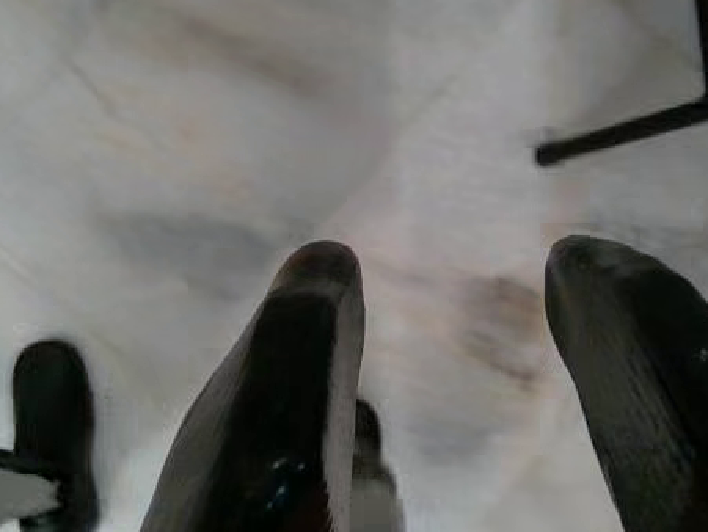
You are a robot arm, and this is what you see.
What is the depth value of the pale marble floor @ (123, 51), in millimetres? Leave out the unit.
670

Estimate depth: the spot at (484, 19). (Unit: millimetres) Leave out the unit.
678

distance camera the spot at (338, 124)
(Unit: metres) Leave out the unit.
0.666

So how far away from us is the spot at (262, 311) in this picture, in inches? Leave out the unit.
3.0

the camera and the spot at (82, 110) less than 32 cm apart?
no

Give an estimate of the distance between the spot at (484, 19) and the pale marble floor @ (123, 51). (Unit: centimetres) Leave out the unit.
39.1

